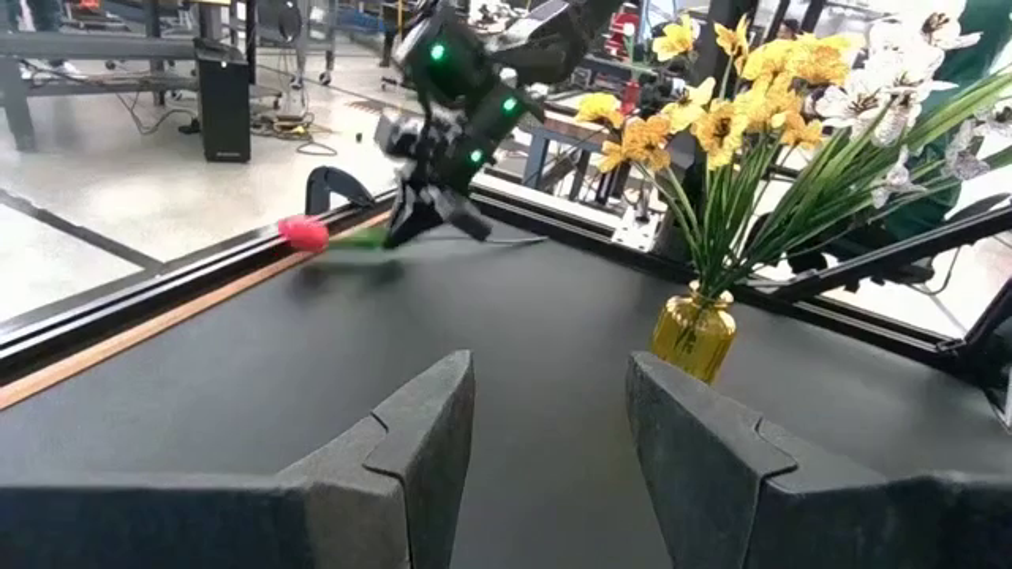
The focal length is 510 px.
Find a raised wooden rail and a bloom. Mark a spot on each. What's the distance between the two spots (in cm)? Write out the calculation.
Raised wooden rail: pixel (179, 313), depth ≈ 40.4 cm
Bloom: pixel (304, 231), depth ≈ 50.7 cm
Difference in the image plane ≈ 9.7 cm
Depth difference = 50.7 − 40.4 = 10.3 cm
Total distance = √(difference in the image plane² + depth difference²) = √(9.7² + 10.3²) = 14.1 cm
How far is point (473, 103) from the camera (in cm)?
48.3
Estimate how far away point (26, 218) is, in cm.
214.7
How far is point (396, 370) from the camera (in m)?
0.400
